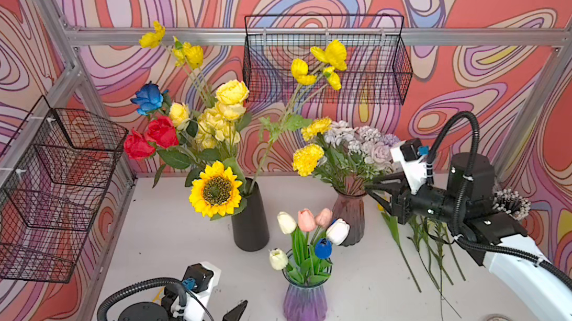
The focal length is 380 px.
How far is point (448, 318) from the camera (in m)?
0.925
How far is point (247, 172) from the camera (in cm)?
126.3
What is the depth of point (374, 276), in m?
0.993
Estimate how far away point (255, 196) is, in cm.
92.6
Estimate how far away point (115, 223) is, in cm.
116.3
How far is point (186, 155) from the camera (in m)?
0.751
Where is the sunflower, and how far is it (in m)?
(214, 194), 0.667 m
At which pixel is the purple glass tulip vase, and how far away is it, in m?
(304, 309), 0.965 m
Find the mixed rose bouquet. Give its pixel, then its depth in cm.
(173, 138), 69.4 cm
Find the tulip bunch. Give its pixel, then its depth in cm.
(312, 237), 77.4 cm
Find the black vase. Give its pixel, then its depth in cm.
(248, 234), 103.2 cm
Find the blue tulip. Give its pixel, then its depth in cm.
(324, 247), 67.2 cm
